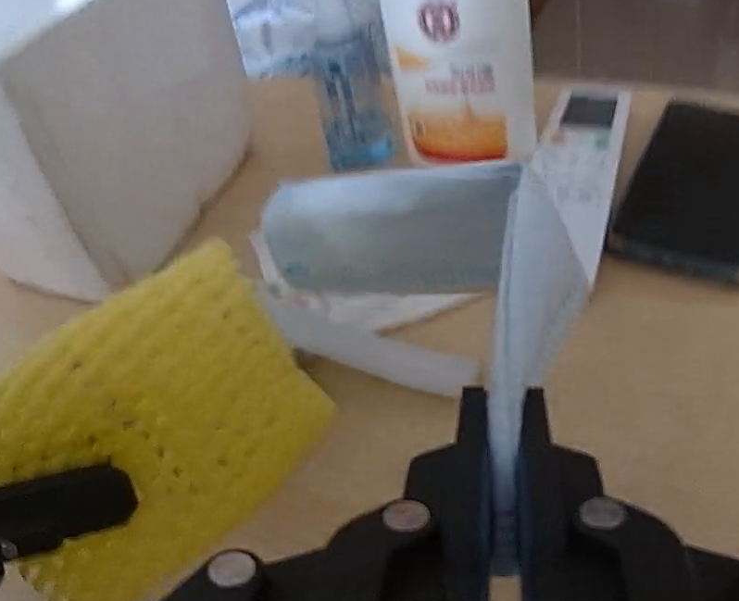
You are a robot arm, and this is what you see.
Give me the range from the camera to the remote at pixel column 583, row 156. (in cm)

approximately 29.0 cm

Give me the range from the camera to the light blue face mask at pixel column 407, row 230. (in cm)

approximately 14.3 cm

Give me the range from the camera to point column 624, row 175. (in cm)

approximately 29.3 cm

Give me the range from the camera to the black phone at pixel column 695, row 193. (in cm)

approximately 25.8 cm

Give me the range from the camera to point column 193, row 34. (in cm)

approximately 32.1 cm

Give me the range from the camera to point column 58, row 323. (in cm)

approximately 32.8 cm

